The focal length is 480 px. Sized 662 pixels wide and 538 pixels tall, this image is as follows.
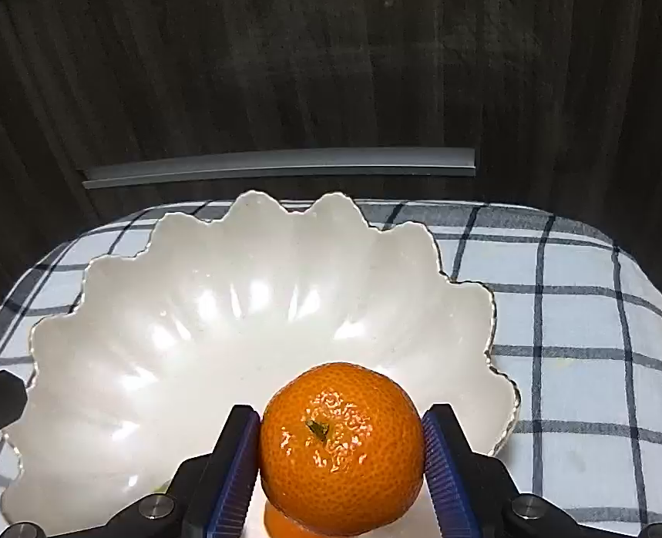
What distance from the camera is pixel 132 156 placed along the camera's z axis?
0.64 meters

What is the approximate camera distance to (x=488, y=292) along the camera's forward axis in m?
0.23

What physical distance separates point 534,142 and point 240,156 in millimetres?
371

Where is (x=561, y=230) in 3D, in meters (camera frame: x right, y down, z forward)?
(0.185, -0.032, 0.352)

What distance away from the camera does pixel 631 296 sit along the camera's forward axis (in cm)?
29.5

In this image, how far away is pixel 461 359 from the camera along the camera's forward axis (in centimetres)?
24.1

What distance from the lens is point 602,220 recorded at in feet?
1.87

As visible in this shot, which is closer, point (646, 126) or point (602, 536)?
point (602, 536)

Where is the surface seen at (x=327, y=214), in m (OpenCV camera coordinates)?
(-0.002, -0.036, 0.315)

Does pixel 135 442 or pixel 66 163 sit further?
pixel 66 163

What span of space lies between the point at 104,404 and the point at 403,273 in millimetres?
212

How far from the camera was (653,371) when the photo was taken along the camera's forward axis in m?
0.25

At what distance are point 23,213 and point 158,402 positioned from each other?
0.69 m

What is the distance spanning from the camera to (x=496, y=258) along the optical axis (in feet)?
1.13

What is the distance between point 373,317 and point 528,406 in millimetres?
112

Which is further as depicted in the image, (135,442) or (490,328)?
(135,442)

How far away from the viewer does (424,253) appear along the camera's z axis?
0.28 meters

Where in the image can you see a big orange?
[341,447]
